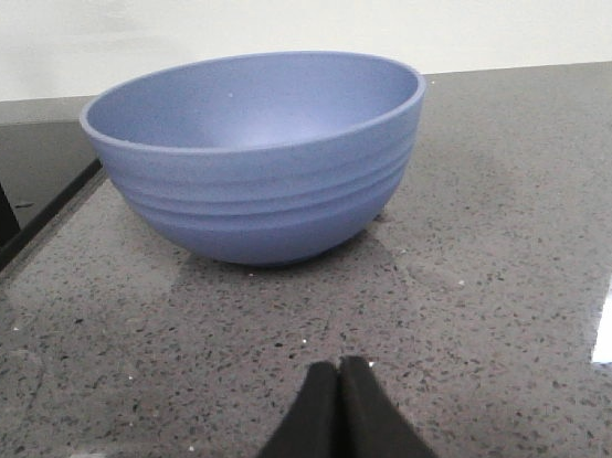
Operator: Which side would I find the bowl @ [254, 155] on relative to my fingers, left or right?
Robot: Left.
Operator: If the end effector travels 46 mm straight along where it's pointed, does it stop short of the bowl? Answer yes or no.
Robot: Yes.
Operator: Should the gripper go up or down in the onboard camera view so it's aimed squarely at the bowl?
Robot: Up.
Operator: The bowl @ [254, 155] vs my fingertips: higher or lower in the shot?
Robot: Higher.
